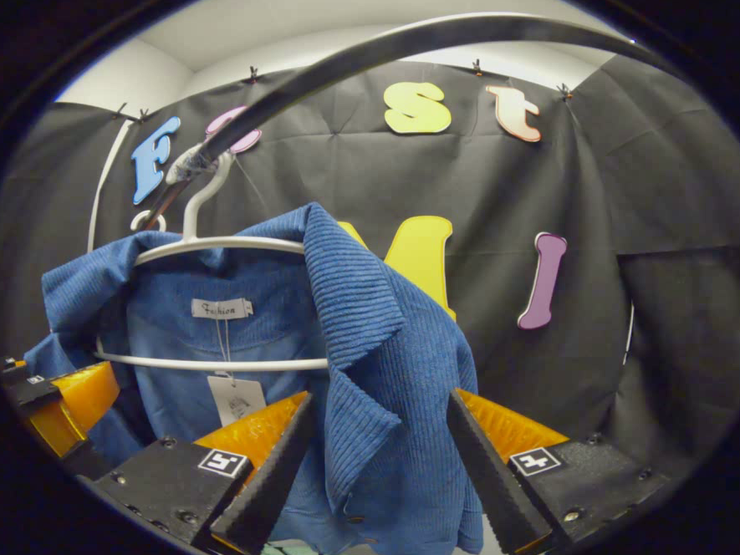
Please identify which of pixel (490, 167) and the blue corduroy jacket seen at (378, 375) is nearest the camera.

I'd say the blue corduroy jacket seen at (378, 375).

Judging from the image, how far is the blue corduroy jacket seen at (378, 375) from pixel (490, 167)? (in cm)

That's roughly 68.3 centimetres.

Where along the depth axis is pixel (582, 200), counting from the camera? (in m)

Roughly 0.606 metres from the viewpoint.

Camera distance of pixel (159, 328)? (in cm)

Depth: 16.3 centimetres.

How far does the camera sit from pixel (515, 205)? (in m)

0.610 metres or so.

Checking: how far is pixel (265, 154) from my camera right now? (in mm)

That's 614 millimetres.

